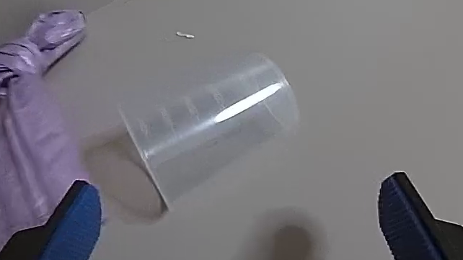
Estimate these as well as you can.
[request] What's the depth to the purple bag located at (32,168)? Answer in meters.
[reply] I'd estimate 0.169 meters.
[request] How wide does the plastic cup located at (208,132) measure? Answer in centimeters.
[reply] Close to 6.8 centimeters.
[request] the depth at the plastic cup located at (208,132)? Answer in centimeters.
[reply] Roughly 17.8 centimeters from the viewpoint.
